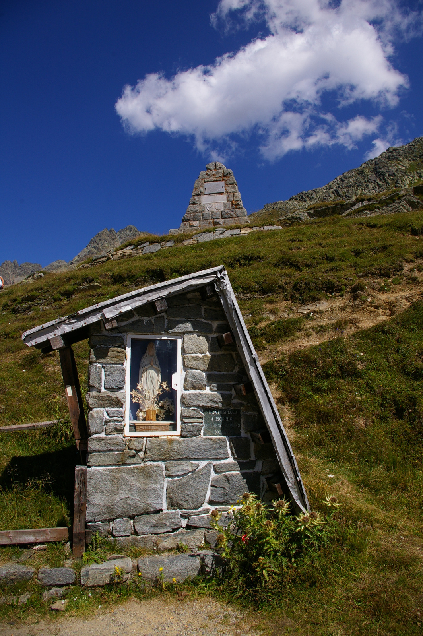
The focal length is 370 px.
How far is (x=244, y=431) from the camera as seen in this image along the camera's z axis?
499 cm

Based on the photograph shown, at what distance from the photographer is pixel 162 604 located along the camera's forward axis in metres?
4.05

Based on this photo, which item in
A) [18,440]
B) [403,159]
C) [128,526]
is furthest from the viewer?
[403,159]

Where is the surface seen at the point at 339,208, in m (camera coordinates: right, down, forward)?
(6.31, -5.41, 18.09)

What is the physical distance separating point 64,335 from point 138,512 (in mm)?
2376

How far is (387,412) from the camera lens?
6.70m

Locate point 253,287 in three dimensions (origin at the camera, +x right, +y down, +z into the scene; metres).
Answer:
(1.32, -0.95, 11.54)

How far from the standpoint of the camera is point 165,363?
5023 mm

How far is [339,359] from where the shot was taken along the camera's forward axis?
8047 millimetres

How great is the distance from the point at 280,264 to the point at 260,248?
154 cm

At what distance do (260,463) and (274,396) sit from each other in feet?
9.33

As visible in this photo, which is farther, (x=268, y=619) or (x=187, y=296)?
(x=187, y=296)

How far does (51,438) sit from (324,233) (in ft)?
40.2

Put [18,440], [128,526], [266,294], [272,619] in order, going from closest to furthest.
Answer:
[272,619]
[128,526]
[18,440]
[266,294]

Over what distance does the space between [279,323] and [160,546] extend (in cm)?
637

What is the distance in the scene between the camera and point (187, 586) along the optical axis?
4230 millimetres

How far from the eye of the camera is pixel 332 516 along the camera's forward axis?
4633mm

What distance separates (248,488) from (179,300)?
268 centimetres

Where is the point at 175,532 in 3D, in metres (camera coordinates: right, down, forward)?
(-0.45, 2.68, 4.60)

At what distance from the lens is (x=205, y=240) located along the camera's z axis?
16.3 m

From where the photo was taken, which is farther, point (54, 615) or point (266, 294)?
point (266, 294)

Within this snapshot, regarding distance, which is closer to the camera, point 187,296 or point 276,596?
point 276,596

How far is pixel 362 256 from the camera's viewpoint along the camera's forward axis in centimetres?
1206
